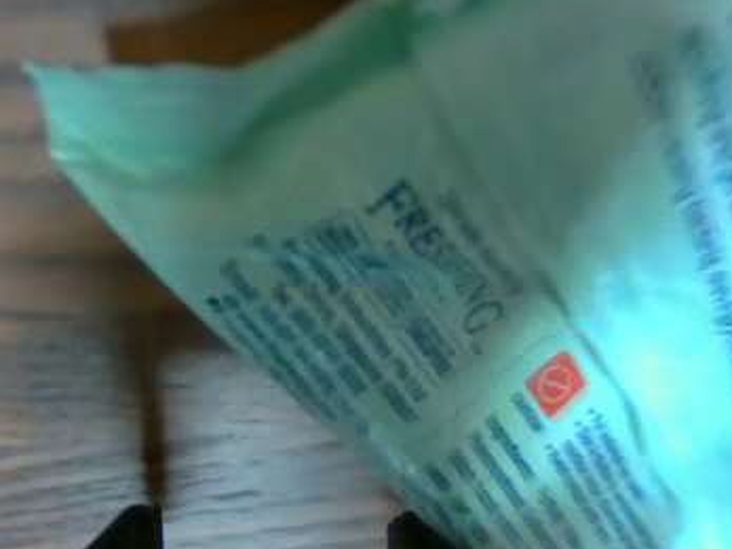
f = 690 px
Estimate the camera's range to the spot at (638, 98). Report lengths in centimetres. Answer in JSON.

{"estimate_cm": 7.6}

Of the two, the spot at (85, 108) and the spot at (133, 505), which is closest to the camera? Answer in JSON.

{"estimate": "spot at (85, 108)"}

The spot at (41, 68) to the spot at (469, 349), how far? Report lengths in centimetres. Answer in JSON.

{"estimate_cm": 5.7}

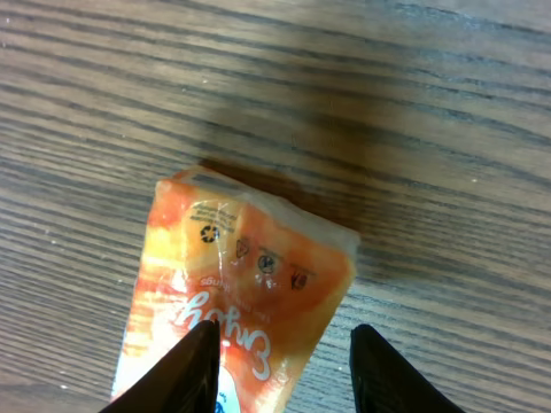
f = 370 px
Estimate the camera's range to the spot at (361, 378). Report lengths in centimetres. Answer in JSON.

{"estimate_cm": 8.2}

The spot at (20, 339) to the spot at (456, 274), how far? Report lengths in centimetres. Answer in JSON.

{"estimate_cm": 16.2}

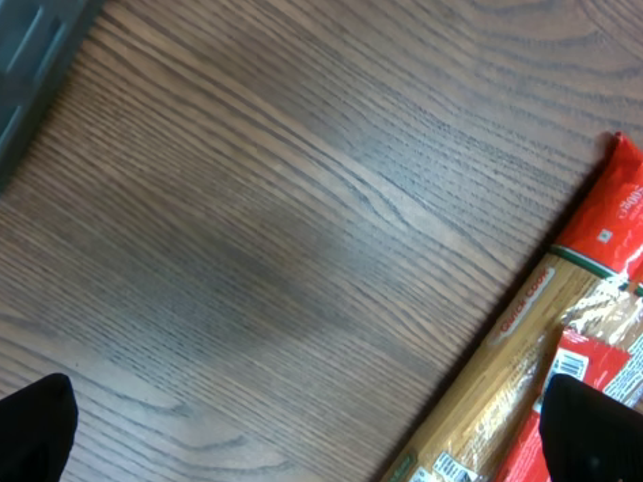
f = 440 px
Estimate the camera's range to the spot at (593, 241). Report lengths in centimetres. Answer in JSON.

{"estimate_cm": 22.2}

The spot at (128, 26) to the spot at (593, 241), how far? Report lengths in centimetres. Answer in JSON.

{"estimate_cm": 25.1}

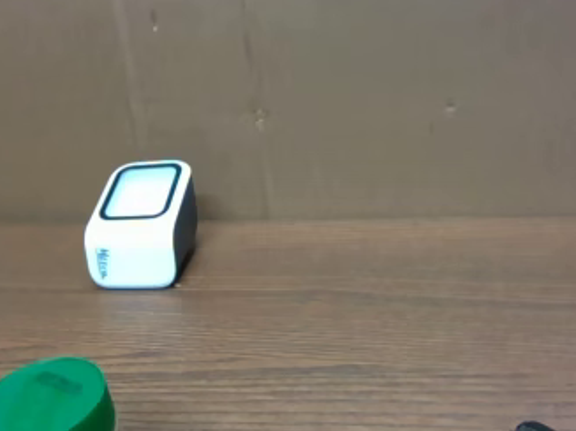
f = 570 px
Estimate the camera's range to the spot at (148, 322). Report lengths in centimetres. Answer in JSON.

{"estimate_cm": 47.5}

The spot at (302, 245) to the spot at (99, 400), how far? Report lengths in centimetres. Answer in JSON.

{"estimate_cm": 34.4}

